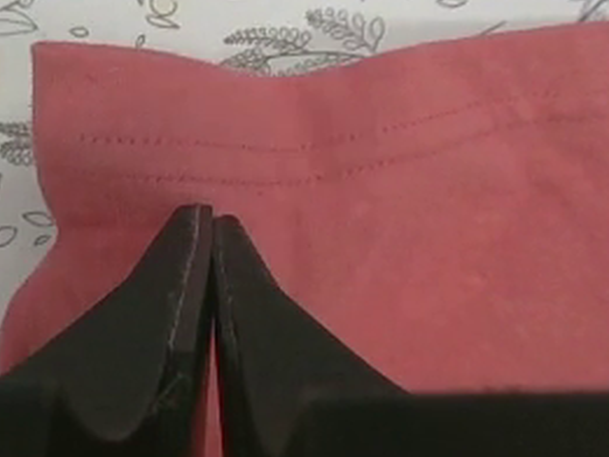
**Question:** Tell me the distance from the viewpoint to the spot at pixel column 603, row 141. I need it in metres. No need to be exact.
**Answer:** 0.20 m or so.

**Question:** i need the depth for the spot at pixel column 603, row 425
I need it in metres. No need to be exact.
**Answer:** 0.04 m, roughly.

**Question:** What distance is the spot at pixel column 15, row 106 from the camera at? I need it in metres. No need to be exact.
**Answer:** 0.20 m, roughly.

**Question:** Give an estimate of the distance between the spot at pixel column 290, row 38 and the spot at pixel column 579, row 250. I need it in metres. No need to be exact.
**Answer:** Approximately 0.07 m.

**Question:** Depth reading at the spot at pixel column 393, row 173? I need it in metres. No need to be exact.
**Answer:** I'd say 0.19 m.

